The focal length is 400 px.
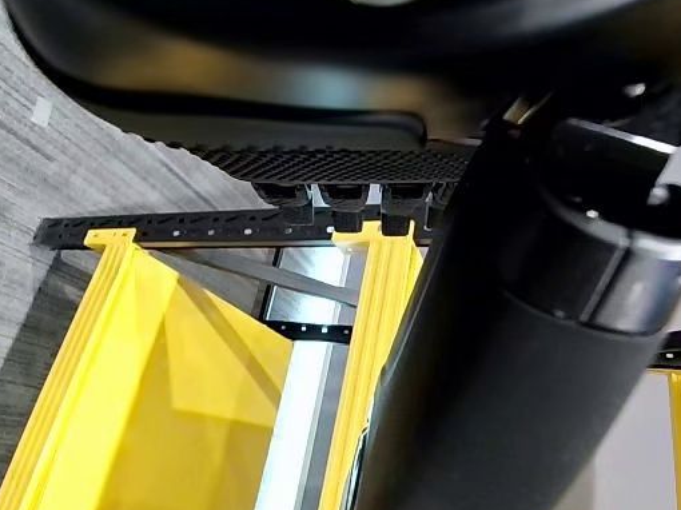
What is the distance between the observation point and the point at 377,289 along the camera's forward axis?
0.41 metres

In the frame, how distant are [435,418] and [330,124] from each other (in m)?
0.05

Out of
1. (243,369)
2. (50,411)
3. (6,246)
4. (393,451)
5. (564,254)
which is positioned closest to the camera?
(564,254)

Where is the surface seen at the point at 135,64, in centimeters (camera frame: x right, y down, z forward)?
(-2.7, -2.6, 5.8)

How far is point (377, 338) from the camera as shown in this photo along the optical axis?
392 mm

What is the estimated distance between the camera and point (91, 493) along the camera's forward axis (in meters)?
0.53

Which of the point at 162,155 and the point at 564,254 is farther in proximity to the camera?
the point at 162,155

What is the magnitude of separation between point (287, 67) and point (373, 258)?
0.38m

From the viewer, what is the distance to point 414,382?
73mm

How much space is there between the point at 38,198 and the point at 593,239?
772 millimetres

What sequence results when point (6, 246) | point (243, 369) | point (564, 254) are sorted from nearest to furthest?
1. point (564, 254)
2. point (6, 246)
3. point (243, 369)

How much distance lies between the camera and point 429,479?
0.07m

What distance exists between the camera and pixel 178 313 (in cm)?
64.0

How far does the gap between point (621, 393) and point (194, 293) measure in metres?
0.66

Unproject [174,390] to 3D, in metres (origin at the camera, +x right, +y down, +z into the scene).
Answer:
(-0.248, 0.206, 0.634)

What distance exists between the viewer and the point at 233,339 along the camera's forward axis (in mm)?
749

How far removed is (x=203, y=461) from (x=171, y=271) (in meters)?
0.33

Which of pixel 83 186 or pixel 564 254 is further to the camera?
pixel 83 186

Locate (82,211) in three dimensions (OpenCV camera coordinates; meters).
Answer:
(-0.418, -0.070, 0.706)

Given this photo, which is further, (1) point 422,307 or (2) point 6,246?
(2) point 6,246

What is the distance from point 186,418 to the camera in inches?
25.86

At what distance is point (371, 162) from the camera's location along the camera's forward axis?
3.58 inches

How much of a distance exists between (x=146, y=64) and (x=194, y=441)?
72.7cm
